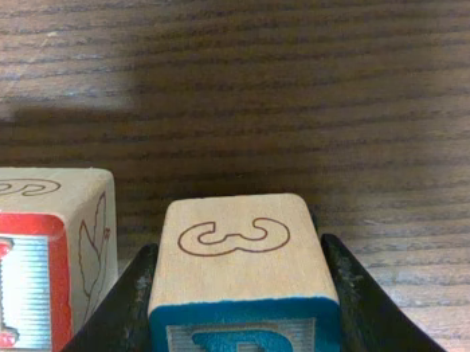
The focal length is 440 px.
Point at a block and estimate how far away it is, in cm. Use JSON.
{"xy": [245, 304], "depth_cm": 6.7}
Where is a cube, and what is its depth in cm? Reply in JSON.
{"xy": [7, 242], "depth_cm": 7.3}
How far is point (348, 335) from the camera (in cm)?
6.2
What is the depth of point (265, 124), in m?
0.10
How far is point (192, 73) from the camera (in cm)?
10.0
